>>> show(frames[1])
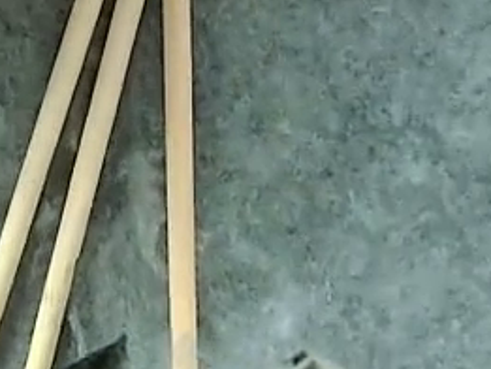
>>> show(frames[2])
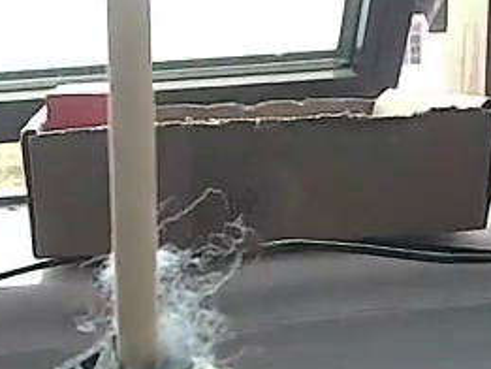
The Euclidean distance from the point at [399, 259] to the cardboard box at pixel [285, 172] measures 5.7 centimetres.
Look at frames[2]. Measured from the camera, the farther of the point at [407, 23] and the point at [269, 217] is the point at [407, 23].
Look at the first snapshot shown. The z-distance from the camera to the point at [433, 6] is 17.6 centimetres.
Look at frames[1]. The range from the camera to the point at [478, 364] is 18.1 centimetres.
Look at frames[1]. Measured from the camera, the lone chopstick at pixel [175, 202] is 18.0 centimetres away.
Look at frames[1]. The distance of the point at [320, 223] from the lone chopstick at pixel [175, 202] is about 3.1 centimetres.
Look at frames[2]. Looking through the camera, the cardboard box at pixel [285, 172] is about 33.0 centimetres away.
